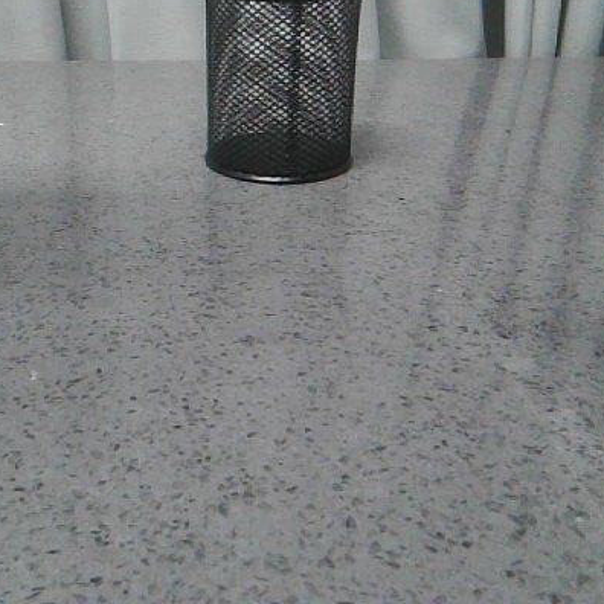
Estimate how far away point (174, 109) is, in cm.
69.1
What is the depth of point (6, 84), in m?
0.68
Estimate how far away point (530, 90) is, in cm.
69.7
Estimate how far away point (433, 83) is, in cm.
72.0
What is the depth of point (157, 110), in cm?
69.1
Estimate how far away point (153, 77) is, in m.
0.68
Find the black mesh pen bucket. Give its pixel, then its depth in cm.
(289, 119), 37.1 cm
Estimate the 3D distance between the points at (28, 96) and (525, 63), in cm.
45.4
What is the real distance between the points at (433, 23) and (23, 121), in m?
0.39
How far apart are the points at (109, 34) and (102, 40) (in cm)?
1.0
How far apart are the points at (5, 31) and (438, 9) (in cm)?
39.4
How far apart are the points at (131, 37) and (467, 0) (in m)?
0.31
